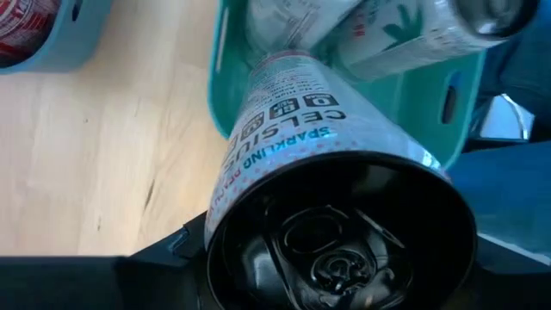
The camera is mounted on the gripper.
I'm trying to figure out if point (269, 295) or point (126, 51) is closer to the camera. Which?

Point (269, 295)

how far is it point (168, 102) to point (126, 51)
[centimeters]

5.4 centimetres

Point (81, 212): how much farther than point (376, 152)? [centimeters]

18.6 centimetres

